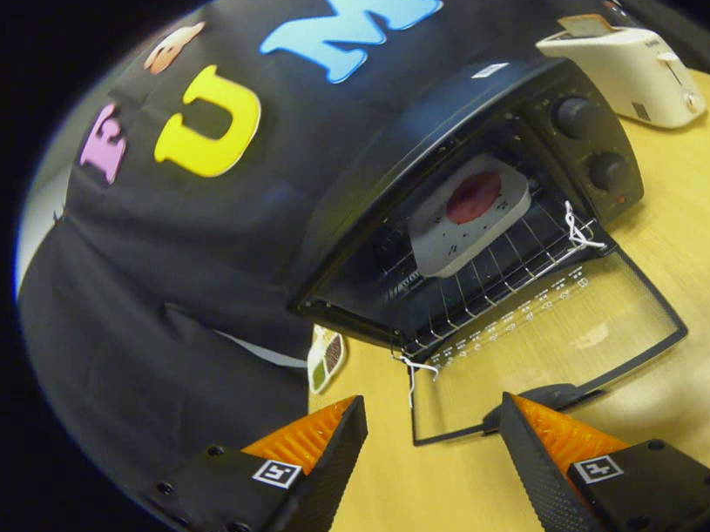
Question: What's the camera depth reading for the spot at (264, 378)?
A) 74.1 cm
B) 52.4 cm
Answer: A

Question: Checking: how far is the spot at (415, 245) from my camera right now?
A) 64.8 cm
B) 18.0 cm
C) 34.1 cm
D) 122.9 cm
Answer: C

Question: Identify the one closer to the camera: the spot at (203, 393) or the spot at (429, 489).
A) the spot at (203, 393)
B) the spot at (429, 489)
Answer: B

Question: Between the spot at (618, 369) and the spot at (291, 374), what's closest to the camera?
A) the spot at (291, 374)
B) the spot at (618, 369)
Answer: B

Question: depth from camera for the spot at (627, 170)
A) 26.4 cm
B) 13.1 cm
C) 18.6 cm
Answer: B

